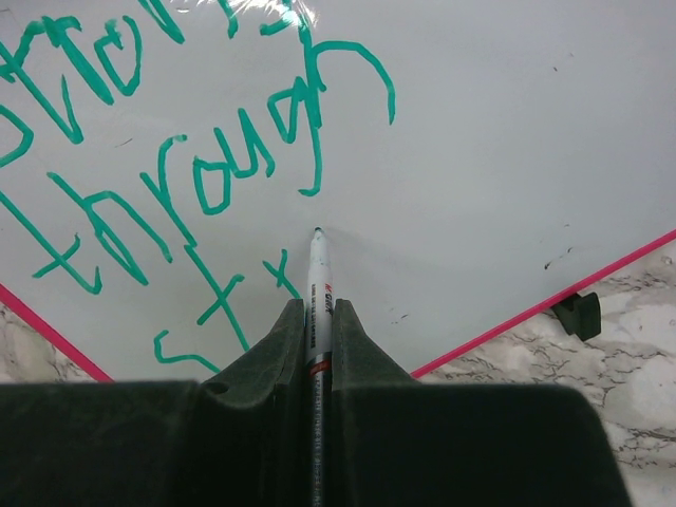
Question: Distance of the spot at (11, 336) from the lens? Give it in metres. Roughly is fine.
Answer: 0.32

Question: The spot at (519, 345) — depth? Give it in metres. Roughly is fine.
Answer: 0.27

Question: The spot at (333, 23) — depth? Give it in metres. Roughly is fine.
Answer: 0.16

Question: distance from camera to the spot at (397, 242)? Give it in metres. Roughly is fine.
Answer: 0.21

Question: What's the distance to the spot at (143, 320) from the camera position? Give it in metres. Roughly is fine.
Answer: 0.20

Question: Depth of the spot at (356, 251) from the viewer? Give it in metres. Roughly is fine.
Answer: 0.21

